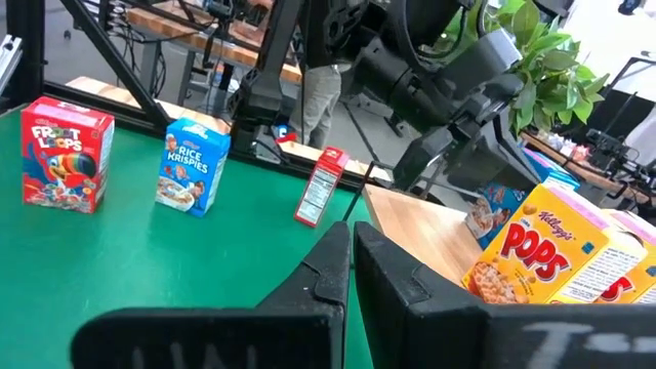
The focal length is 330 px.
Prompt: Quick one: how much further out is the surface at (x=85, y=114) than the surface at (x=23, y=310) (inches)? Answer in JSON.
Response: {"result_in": 2.9}

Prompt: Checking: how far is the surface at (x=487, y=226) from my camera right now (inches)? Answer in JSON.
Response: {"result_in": 16.5}

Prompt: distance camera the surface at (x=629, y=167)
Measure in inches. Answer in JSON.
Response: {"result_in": 117.0}

